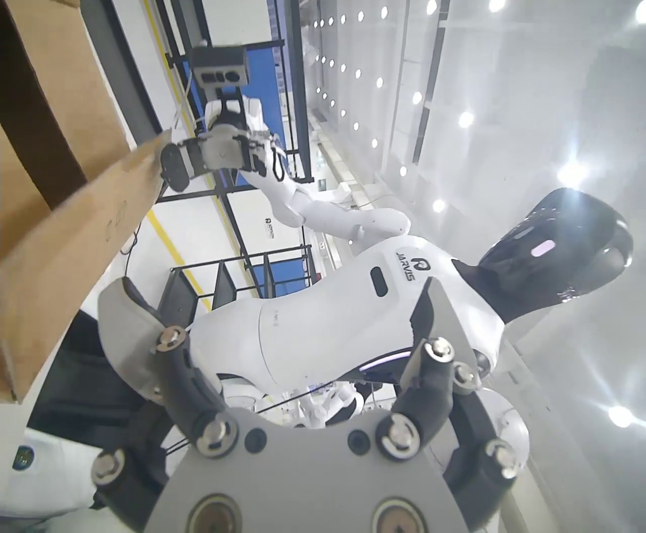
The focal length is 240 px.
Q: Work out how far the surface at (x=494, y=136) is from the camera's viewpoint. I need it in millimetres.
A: Around 3423 mm.
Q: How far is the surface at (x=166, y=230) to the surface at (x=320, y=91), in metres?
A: Around 5.810 m.
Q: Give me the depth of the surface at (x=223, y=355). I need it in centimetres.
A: Around 50.7 cm.
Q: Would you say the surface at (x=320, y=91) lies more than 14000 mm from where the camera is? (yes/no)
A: No.
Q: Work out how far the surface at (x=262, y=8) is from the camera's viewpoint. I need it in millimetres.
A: Around 2048 mm.
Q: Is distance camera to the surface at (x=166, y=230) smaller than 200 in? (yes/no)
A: Yes.
